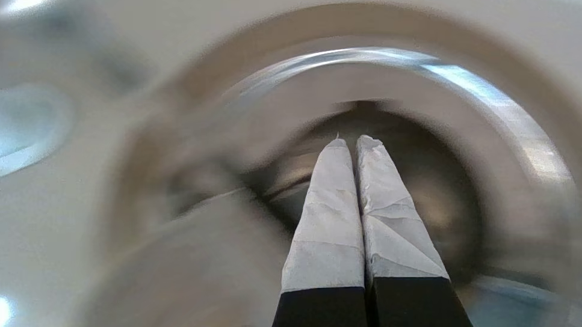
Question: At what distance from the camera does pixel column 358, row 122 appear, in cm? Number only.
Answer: 24.5

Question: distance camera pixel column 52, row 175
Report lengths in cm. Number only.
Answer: 23.4

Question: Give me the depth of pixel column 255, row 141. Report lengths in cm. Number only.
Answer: 24.0

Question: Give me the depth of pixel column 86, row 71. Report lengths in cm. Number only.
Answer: 26.2

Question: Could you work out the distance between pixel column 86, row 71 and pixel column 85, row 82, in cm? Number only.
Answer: 0.9

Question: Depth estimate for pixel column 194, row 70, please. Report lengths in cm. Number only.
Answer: 26.1

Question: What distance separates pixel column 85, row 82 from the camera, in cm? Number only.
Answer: 25.9

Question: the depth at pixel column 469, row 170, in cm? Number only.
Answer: 23.1

